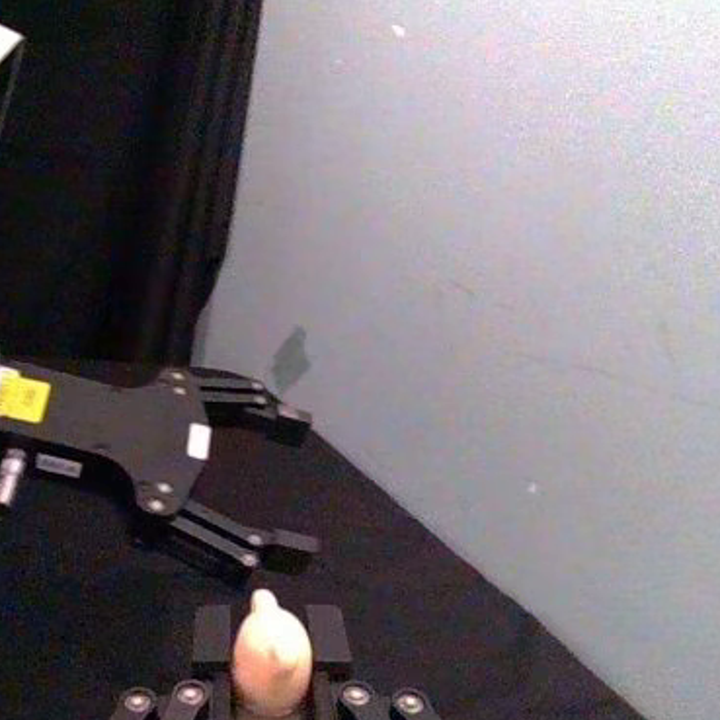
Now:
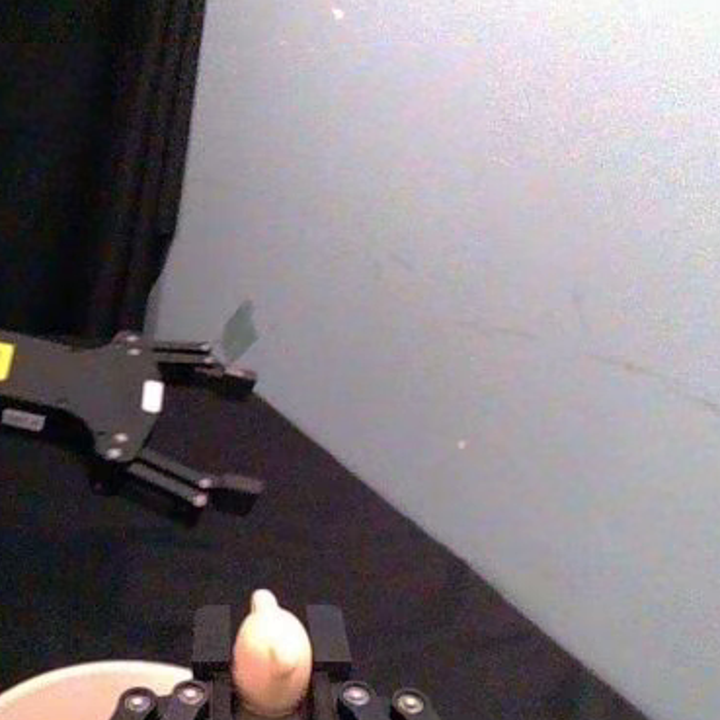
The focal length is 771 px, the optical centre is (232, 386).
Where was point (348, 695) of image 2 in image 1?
on the gripper
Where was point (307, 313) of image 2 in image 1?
[362, 342]
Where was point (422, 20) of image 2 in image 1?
[489, 35]
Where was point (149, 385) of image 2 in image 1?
[194, 429]
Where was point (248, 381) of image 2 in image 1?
[303, 423]
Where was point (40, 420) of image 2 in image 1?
[77, 466]
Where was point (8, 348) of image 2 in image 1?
[44, 387]
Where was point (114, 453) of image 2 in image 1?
[156, 506]
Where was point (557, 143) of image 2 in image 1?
[640, 163]
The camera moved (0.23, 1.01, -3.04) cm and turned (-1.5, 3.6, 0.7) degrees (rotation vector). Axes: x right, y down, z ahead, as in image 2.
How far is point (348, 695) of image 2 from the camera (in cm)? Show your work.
Same point in image 1: it moves with the camera, so can't triangulate
Depth ≈ 13.6 cm
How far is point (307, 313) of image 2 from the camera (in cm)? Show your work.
Same point in image 1: (362, 342)
Lens distortion: small
Corrected for the turn = (362, 342) rotated by (1.5, -3.6, -0.7) degrees = (312, 321)
Disparity in y = 321 - 313 = 8 px, too small to triangulate
Depth ≈ 73.5 cm
